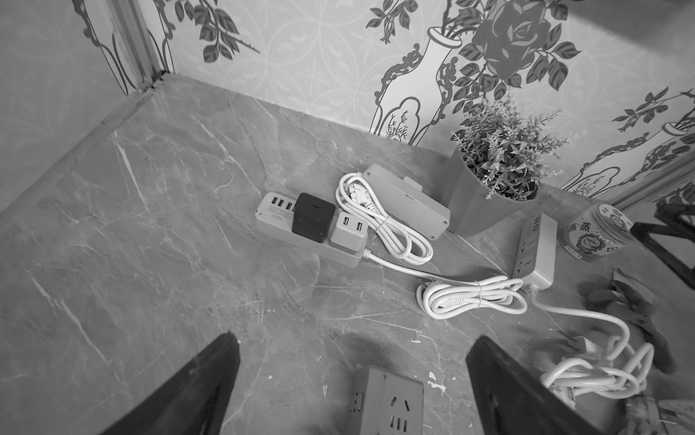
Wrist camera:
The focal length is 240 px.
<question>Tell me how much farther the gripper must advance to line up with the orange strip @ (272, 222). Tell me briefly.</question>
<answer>The orange strip @ (272, 222) is 22.5 centimeters ahead.</answer>
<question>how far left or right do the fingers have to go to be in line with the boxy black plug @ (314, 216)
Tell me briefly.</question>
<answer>Maybe 4.2 centimeters to the left.</answer>
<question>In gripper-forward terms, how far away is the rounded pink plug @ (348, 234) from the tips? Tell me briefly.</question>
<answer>It's 19.4 centimeters.</answer>
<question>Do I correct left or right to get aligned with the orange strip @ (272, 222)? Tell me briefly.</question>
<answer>Left, that's it.</answer>
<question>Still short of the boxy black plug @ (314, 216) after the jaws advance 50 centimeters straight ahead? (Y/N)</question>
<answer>N</answer>
